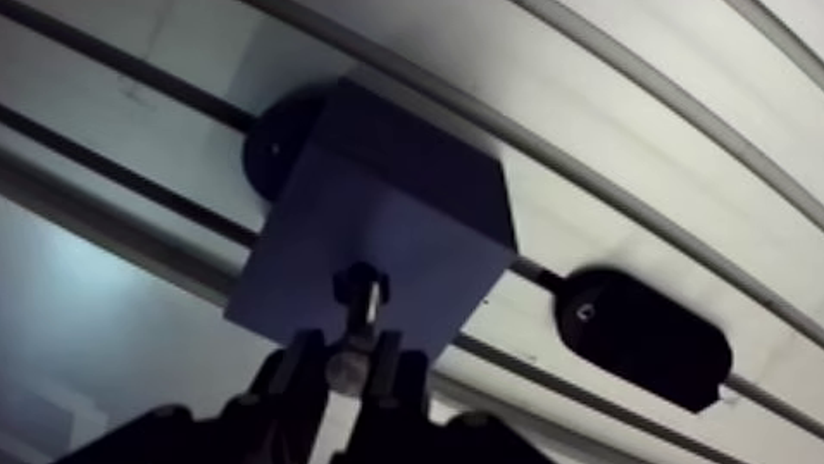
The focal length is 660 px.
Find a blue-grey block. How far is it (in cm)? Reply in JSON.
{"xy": [393, 199], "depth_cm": 19.7}
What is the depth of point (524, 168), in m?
0.27
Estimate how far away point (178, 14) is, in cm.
22.3
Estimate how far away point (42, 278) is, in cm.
27.5
